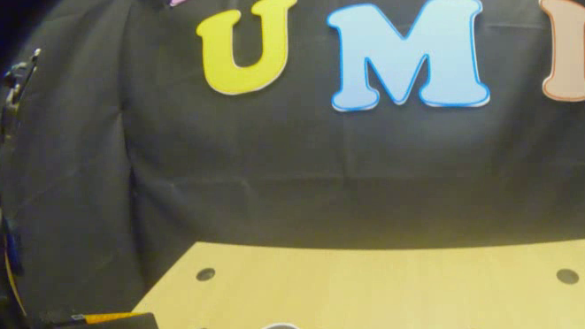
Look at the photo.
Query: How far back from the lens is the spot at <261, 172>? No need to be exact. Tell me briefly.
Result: Somewhere near 76cm.
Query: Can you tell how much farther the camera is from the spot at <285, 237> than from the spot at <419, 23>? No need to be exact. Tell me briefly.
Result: About 28cm further away.
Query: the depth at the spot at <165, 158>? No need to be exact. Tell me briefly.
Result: About 87cm from the camera.
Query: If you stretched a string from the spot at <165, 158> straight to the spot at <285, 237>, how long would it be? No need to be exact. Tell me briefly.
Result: 49cm
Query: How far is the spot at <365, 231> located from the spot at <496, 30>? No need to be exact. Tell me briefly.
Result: About 65cm, straight-line.
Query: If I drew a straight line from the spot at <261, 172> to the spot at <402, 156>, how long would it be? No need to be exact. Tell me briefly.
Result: 36cm or so.
